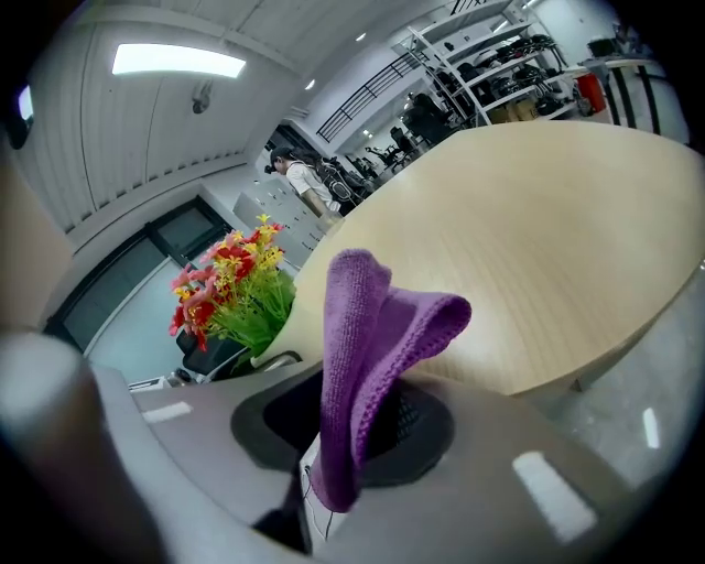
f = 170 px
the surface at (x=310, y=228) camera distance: 2.57 m
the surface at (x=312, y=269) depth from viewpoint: 0.69 m
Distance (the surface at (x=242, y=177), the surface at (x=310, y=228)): 1.71 m
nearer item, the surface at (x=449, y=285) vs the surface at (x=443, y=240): the surface at (x=449, y=285)
